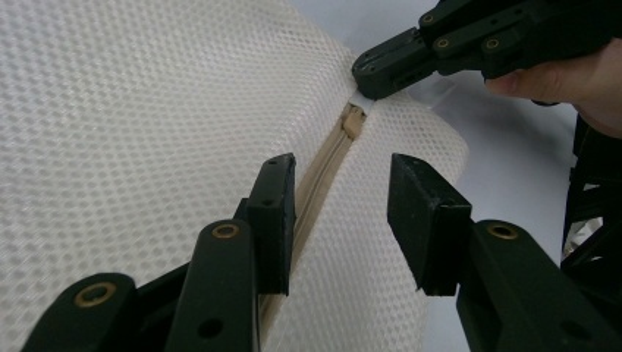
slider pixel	[352, 119]
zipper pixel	[323, 167]
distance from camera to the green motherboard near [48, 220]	not visible
